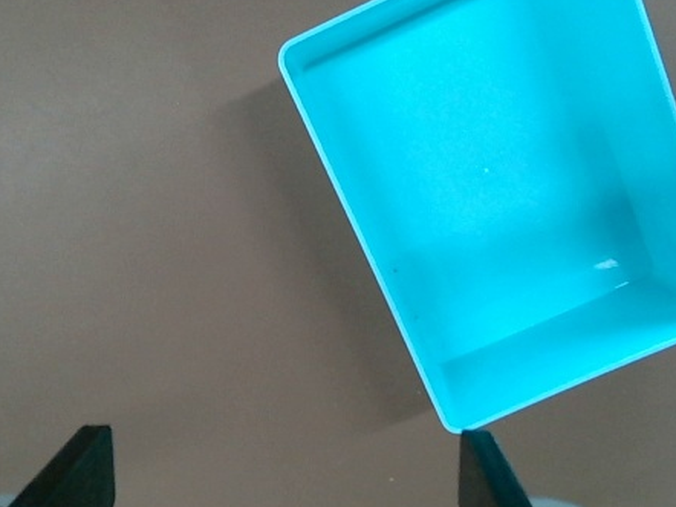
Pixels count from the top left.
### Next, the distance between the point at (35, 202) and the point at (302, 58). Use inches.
About 10.6 inches.

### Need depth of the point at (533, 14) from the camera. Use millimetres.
Estimated at 483 millimetres.

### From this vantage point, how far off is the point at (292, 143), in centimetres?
Estimated at 50.8 centimetres.

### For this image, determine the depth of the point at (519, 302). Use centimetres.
I'd say 53.9 centimetres.

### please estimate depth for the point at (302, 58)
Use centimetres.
Somewhere near 46.2 centimetres.

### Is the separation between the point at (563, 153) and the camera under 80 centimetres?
Yes.

